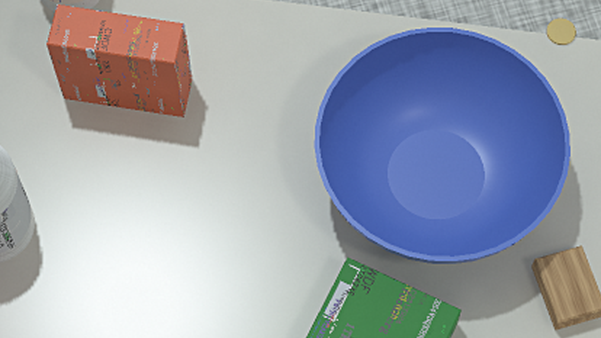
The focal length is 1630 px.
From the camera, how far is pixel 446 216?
1021 millimetres

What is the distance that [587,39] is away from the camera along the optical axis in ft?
3.523

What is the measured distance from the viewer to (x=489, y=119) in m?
1.039

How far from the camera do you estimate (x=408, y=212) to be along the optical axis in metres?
1.022

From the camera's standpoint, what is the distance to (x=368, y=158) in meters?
1.033

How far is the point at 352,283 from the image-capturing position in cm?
97.9

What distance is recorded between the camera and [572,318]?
98.2 centimetres
